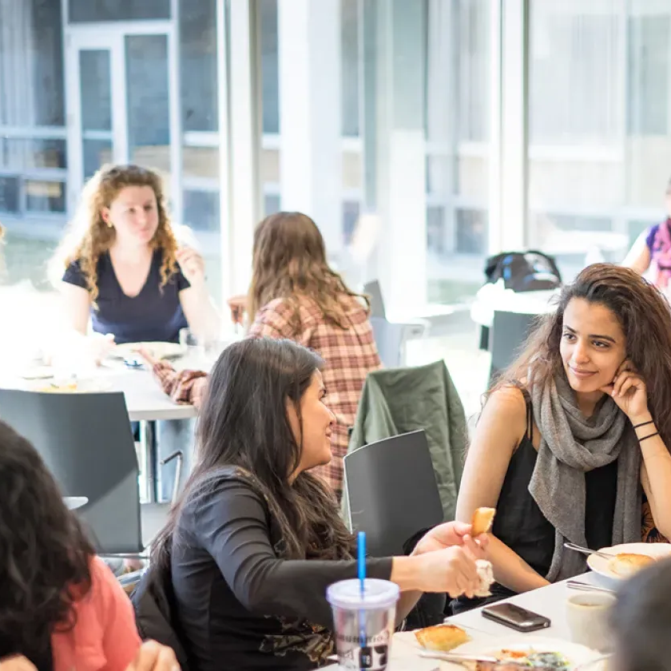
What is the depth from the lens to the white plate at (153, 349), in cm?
461.7
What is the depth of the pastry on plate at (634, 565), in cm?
226.6
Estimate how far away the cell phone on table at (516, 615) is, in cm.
213.3
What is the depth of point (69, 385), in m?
4.039
